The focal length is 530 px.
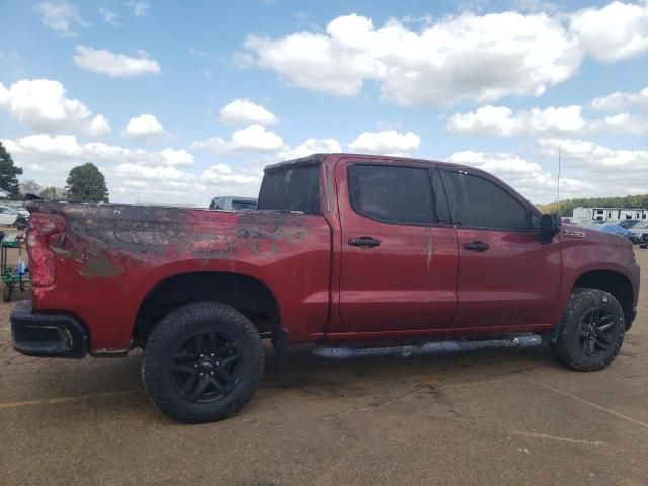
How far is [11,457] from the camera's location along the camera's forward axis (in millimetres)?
2984

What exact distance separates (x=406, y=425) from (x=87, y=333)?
216 centimetres

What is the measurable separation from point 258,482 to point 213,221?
5.34 ft

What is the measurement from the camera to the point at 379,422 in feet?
12.0

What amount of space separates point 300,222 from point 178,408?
148cm

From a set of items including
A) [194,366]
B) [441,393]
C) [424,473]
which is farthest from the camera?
[441,393]

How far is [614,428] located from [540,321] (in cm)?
123

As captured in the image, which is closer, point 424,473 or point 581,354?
point 424,473

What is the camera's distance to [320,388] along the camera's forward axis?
4395mm

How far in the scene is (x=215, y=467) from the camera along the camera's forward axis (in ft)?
9.73

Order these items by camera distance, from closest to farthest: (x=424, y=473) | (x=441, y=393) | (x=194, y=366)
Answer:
(x=424, y=473) → (x=194, y=366) → (x=441, y=393)

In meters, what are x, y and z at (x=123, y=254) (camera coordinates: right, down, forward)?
(-1.24, 0.07, 3.30)

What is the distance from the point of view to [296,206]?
450 centimetres

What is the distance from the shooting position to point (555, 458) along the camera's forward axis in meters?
3.18

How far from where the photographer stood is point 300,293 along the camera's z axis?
3768 mm

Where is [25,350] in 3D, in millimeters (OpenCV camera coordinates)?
(-1793, 649, 3209)

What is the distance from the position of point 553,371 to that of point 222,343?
3.25 m

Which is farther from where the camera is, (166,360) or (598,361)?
(598,361)

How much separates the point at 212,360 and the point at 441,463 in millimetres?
1587

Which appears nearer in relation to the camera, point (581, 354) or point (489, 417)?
point (489, 417)

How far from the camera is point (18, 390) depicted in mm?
4070

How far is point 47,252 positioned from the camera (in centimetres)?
319

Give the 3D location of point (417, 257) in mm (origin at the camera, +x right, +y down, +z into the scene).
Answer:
(721, 113, 4109)
